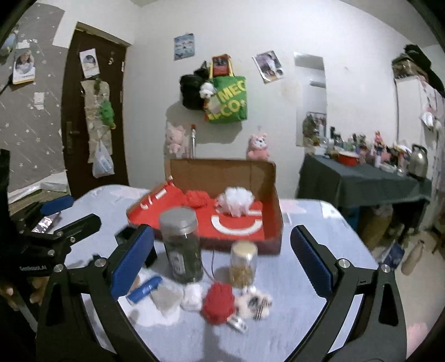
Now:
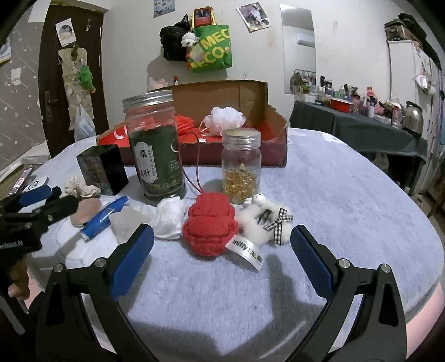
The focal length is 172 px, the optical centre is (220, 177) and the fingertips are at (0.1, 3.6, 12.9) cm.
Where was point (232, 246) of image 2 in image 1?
[230, 320]
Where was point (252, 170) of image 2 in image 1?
[250, 266]
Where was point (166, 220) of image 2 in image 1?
[192, 301]
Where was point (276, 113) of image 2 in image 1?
[278, 206]
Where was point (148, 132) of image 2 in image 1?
[179, 245]
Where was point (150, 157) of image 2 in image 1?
[181, 261]
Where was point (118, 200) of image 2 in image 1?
[154, 279]
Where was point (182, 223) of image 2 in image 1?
[202, 304]
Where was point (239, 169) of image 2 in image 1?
[241, 268]
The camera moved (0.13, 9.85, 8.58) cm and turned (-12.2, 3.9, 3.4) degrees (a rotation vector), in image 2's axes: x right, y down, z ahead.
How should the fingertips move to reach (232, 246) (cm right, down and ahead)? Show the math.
Match in image 1: (230, 320)
Lens distortion: too large to triangulate
Depth by eye ≈ 12.4 cm
Right of the camera ≈ 0.9 cm
Down from the camera ≈ 5.3 cm
Offset = (right, down, depth) - fingertips = (0.9, 5.3, 12.4) - (0.1, 3.6, 12.9) = (0.8, 1.7, -0.5) cm
Would closing now pinch that exact spot? maybe
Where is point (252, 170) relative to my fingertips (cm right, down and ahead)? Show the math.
Match in image 1: (250, 266)
Lens distortion: too large to triangulate
Depth by eye ≈ 17.8 cm
Right of the camera = (x - centre x) × depth / focal length = (252 - 220) × 17.8 / 172 = 3.3 cm
Down from the camera = (y - centre y) × depth / focal length = (170 - 177) × 17.8 / 172 = -0.7 cm
Offset = (right, down, depth) - fingertips = (3.3, -0.7, 17.8) - (0.1, 3.6, 12.9) = (3.2, -4.3, 4.9) cm
Would closing now pinch that exact spot? no
